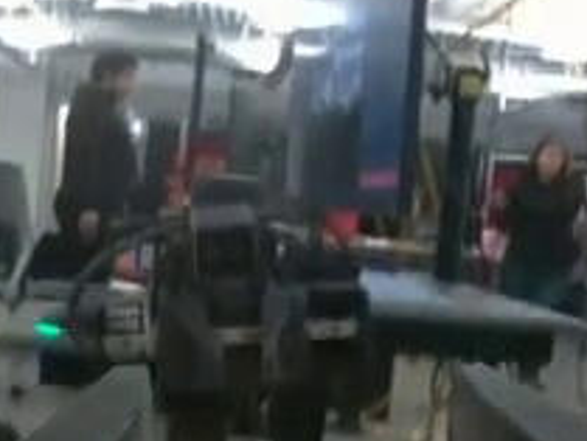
Depth reading at the spot at (x=9, y=172) in m?
4.87 m
Depth reading at the spot at (x=397, y=186) in m?
1.14 m
Depth reading at the spot at (x=506, y=40) in m?
5.09 m
Depth reading at the spot at (x=139, y=40) in m?
4.88 m
Depth reading at the spot at (x=80, y=63) in m?
4.86 m
Depth reading at the spot at (x=495, y=346) in m?
1.23 m
Quick sanity check: the spot at (x=74, y=318) more than 0.75 m out from the camera? Answer yes or no.
yes
how far the spot at (x=495, y=346) from the spot at (x=397, y=186)
Answer in m.
0.27 m
